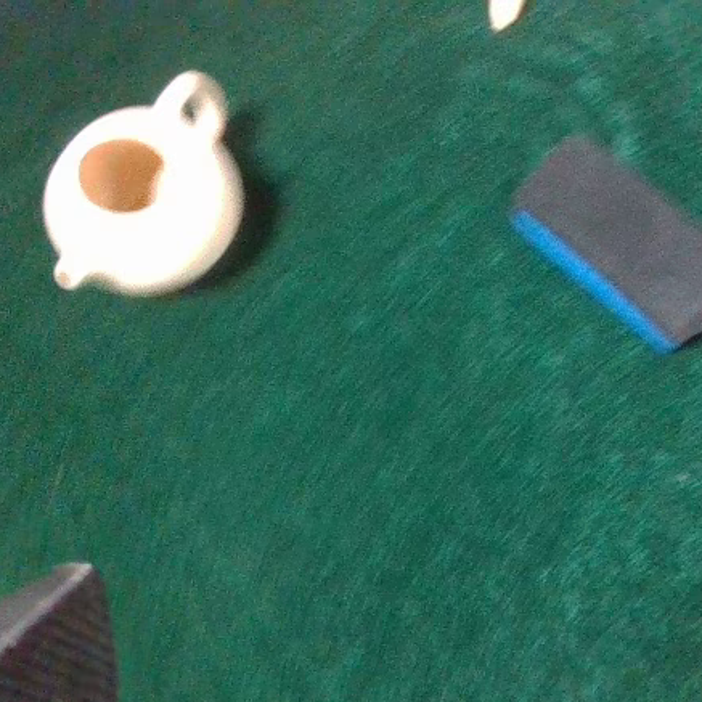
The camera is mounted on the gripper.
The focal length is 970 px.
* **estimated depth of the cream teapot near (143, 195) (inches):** 20
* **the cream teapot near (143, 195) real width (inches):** 4
